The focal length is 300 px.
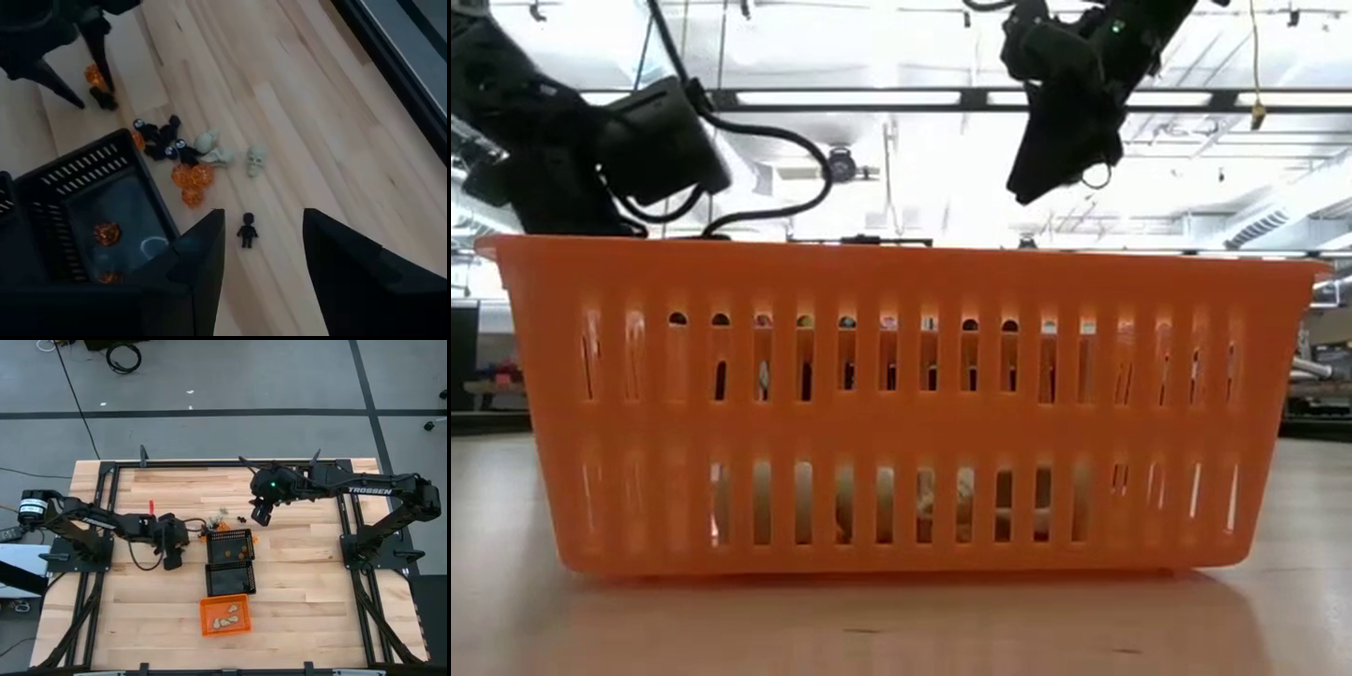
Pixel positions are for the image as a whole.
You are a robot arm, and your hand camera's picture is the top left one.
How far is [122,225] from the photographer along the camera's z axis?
1.019 ft

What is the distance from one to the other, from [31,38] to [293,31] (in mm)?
296

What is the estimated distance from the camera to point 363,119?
351mm

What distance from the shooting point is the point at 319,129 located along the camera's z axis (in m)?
0.346

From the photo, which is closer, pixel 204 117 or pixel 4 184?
pixel 4 184

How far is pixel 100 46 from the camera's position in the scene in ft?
1.035

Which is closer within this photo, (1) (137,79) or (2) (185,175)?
(2) (185,175)

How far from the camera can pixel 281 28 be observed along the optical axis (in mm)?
395

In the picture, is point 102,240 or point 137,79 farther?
point 137,79

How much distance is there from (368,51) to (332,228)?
1.210 feet

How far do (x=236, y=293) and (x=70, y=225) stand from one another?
17.9 cm

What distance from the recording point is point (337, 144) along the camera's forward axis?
34.0 centimetres

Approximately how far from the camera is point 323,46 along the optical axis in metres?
0.385

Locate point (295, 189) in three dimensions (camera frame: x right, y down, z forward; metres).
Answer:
(0.077, 0.023, 0.323)

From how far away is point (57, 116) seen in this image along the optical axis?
354mm

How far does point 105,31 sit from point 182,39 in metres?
0.108

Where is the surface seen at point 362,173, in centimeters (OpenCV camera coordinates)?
(15.3, 0.7, 32.8)
